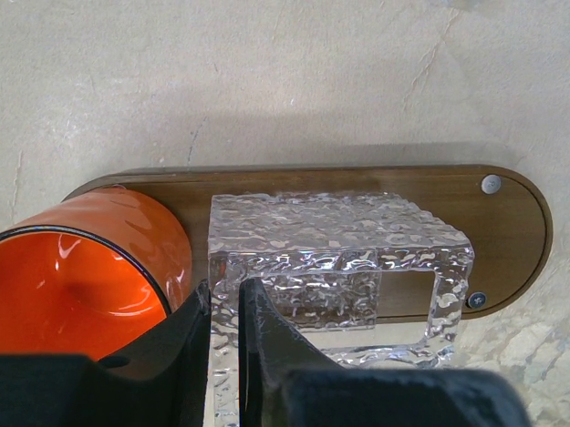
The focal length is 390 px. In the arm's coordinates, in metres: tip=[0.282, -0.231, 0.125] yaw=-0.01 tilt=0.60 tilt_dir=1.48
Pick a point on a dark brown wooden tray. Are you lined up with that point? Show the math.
Dark brown wooden tray: at (511, 219)
Spot straight below the gripper: (234, 288)
Gap right in the picture ≈ 0.169 m
Gap up in the picture ≈ 0.006 m
Picture right, in the arm's axes = (cos(yaw), sin(yaw)) = (cos(-0.01), sin(-0.01)) = (1.000, -0.010)
Picture up, in the arm's axes = (-sin(yaw), cos(yaw)) = (0.010, 1.000)
Move = gap right · picture right + gap up · picture up = 0.169 · (1.000, -0.010) + 0.006 · (0.010, 1.000) = (0.169, 0.004) m
Goal = tip + move = (0.282, -0.231) + (0.169, 0.004) = (0.451, -0.227) m
Distance to move = √(0.169² + 0.004²) = 0.169 m
Lined up (within 0.02 m)? 0.169 ≥ 0.02, so no
